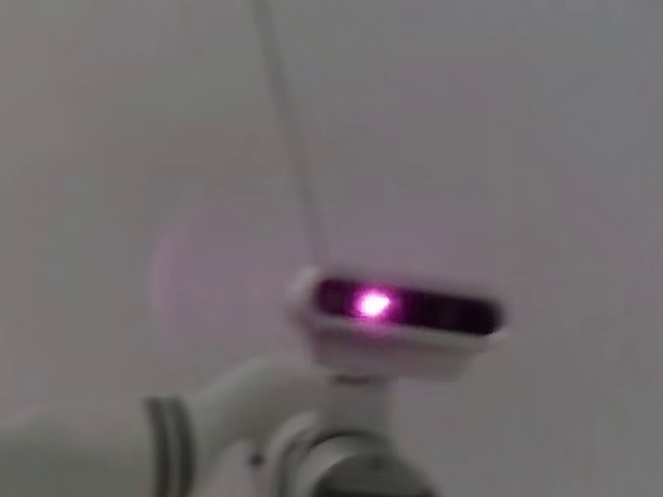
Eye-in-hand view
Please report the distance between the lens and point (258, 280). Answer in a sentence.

The distance between the lens and point (258, 280) is 0.828 m.

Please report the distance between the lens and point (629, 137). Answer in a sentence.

The distance between the lens and point (629, 137) is 0.872 m.

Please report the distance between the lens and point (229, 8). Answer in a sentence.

The distance between the lens and point (229, 8) is 0.827 m.

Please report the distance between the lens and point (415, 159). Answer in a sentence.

The distance between the lens and point (415, 159) is 0.846 m.

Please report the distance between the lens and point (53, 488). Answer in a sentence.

The distance between the lens and point (53, 488) is 0.526 m.

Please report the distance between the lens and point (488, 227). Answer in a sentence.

The distance between the lens and point (488, 227) is 0.854 m.

